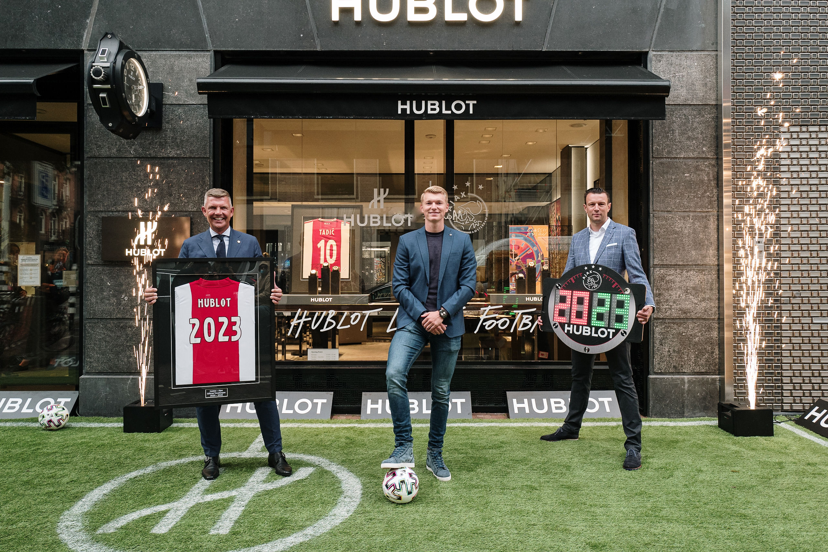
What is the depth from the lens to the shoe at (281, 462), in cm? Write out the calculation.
Opposite edges: (274, 453), (286, 476)
Real span across the view ≈ 17.9 cm
Span in pixels = sqrt((286 - 274)^2 + (476 - 453)^2) = 26 px
Focal length ≈ 640 px
Distance = focal length * real span / span in pixels = 640 * 17.9 / 26 = 440.6 cm
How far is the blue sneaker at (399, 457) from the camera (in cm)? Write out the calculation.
Opposite edges: (380, 464), (414, 464)
Real span across the view ≈ 20.7 cm
Span in pixels = 414 - 380 = 34 px
Distance = focal length * real span / span in pixels = 640 * 20.7 / 34 = 389.6 cm
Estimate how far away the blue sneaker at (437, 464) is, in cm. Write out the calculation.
Opposite edges: (428, 446), (442, 481)
Real span across the view ≈ 25.0 cm
Span in pixels = sqrt((442 - 428)^2 + (481 - 446)^2) = 38 px
Distance = focal length * real span / span in pixels = 640 * 25.0 / 38 = 421.1 cm
